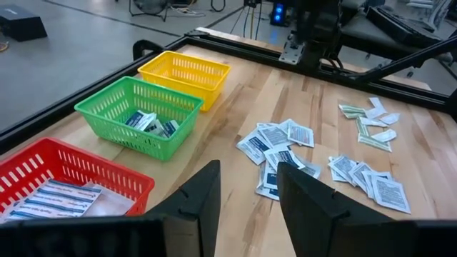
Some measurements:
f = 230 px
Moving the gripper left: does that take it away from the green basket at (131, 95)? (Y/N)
N
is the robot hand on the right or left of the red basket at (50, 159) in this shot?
right
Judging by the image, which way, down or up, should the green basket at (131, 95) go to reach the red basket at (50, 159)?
down
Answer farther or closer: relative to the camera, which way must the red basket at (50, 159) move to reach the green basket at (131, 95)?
farther
